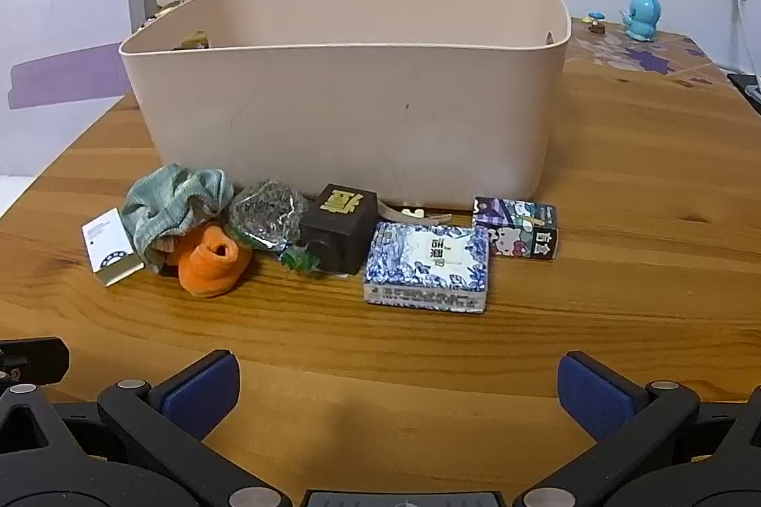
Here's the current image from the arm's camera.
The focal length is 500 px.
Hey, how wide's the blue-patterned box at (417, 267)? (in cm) ~6.3 centimeters
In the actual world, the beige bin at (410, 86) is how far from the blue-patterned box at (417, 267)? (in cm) ~9.4 centimeters
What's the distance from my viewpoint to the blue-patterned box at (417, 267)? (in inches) ~10.1 inches
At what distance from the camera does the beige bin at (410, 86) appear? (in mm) ~250 millimeters
